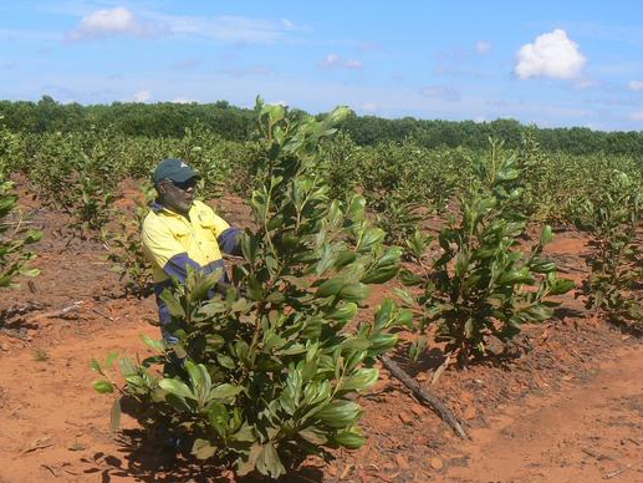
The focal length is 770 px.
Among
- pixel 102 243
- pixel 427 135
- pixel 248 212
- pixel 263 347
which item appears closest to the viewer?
pixel 263 347

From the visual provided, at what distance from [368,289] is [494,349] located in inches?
123

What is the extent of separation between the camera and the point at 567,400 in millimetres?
5752

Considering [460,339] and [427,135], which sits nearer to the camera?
[460,339]

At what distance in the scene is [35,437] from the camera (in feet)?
15.0

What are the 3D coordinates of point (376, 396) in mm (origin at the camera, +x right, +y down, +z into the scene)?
(371, 1052, 5241)

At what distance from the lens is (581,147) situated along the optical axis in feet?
160

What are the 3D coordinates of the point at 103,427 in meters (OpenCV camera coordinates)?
(-1.35, 1.15, 4.76)

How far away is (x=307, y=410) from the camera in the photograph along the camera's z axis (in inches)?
136

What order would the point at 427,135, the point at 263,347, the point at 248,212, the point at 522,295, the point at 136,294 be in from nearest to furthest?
1. the point at 263,347
2. the point at 522,295
3. the point at 136,294
4. the point at 248,212
5. the point at 427,135

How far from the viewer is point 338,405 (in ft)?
11.6

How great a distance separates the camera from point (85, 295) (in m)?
7.79

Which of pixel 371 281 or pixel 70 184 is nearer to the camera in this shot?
pixel 371 281

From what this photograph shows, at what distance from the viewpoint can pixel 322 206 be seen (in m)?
3.61

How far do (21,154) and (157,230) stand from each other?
15.1 m

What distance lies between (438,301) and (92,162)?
639 centimetres

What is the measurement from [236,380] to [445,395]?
214cm

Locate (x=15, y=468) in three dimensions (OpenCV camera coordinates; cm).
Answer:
(-167, 124, 417)

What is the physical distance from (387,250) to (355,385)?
688 millimetres

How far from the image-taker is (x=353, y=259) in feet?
11.6

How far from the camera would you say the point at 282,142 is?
11.7 ft

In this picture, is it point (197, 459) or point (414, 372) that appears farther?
point (414, 372)

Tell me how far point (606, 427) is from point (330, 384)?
8.13 ft
